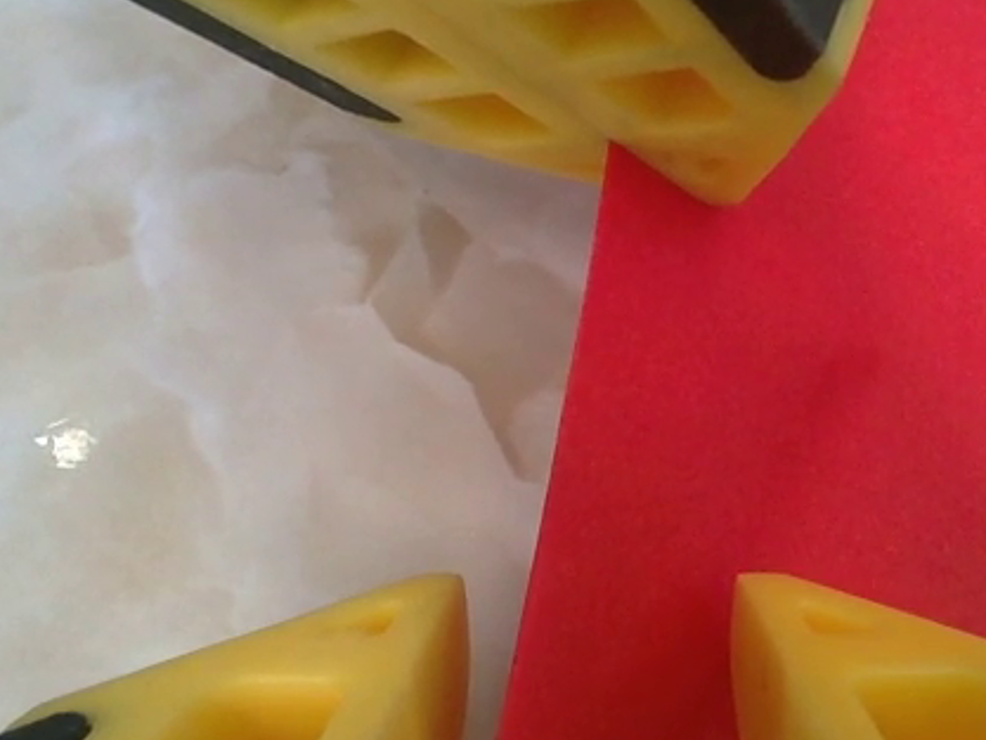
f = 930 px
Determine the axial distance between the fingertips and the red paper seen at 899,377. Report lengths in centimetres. roughly 4.4 centimetres
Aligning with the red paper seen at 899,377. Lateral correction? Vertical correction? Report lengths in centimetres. right: 4.3 centimetres, up: 0.1 centimetres
